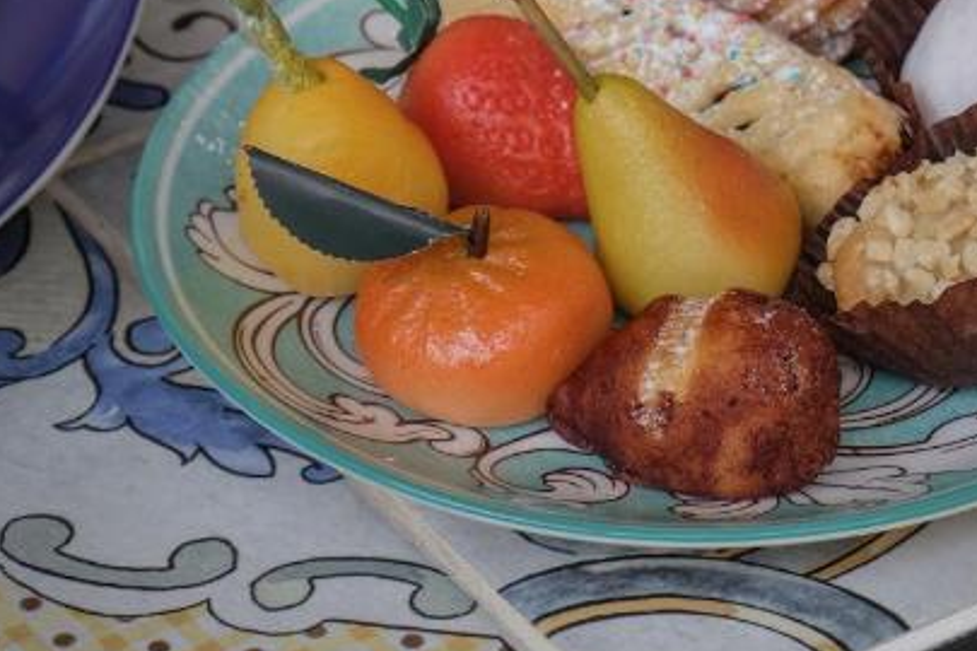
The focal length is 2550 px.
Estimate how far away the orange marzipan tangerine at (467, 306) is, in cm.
55.7
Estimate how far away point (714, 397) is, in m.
0.54
